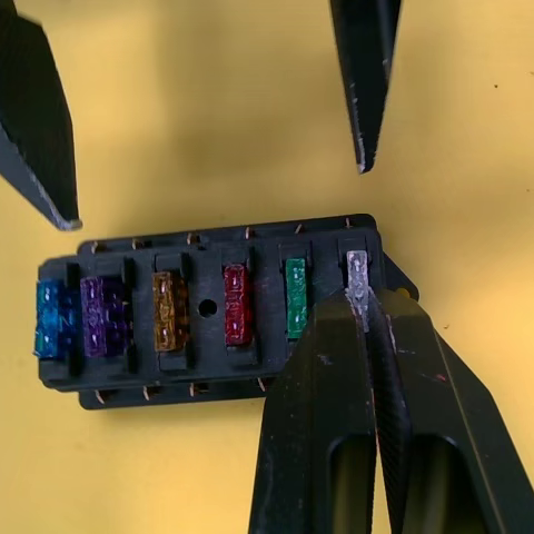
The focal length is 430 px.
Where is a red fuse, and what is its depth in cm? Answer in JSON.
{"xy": [237, 286], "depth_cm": 11.5}
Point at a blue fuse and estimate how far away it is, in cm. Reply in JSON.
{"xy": [57, 319], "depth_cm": 11.4}
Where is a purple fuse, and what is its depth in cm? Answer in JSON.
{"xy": [106, 310], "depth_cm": 11.5}
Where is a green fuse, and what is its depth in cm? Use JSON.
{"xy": [296, 303], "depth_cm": 11.5}
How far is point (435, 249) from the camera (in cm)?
13.4
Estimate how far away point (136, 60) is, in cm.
15.0
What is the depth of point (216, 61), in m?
0.148
